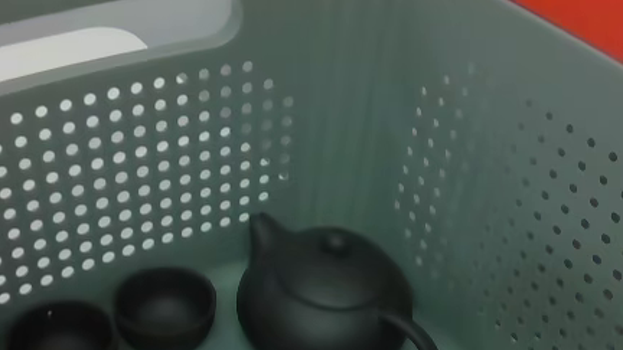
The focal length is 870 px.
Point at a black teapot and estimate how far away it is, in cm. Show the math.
Pixel: (325, 301)
Opposite edges: (240, 288), (411, 320)
Size in the image = √((411 - 240)² + (320 - 288)²) = 174 px
Physical size ≈ 8.1 cm
Distance = focal length × physical size / size in the image = 870 × 8.1 / 174 = 40.5 cm
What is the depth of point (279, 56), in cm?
39.0
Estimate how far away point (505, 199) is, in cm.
36.4
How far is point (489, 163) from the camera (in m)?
0.364
